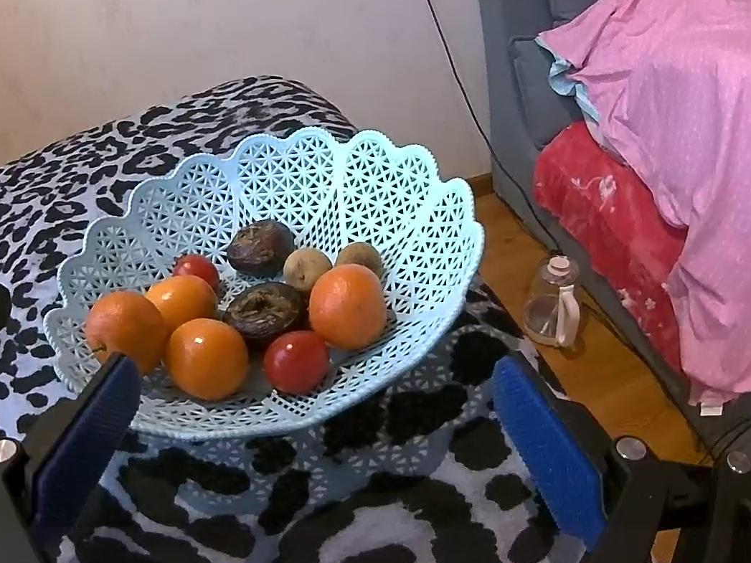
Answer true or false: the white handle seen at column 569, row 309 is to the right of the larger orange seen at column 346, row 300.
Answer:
true
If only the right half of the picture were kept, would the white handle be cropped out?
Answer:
no
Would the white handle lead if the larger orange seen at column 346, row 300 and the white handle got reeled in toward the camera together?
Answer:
no
